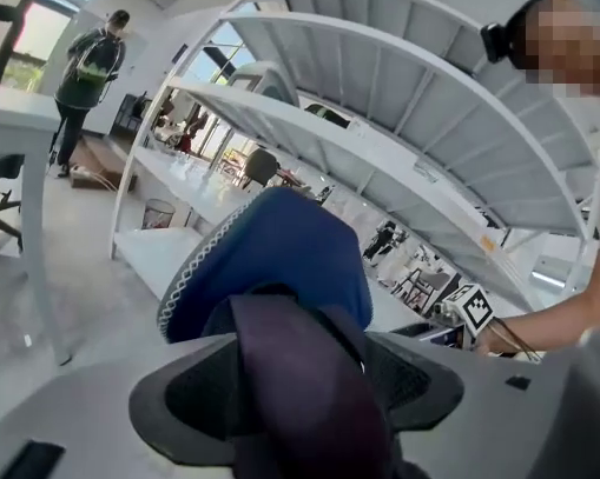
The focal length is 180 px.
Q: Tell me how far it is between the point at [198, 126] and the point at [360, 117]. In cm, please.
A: 449.6 centimetres
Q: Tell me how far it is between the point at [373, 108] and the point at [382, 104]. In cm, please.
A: 8.9 centimetres
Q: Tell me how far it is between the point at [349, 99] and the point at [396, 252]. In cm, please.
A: 329.5 centimetres
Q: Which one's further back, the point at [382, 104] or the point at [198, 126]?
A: the point at [198, 126]
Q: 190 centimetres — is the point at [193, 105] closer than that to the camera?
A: no
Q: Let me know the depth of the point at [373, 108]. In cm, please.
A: 81.7 centimetres
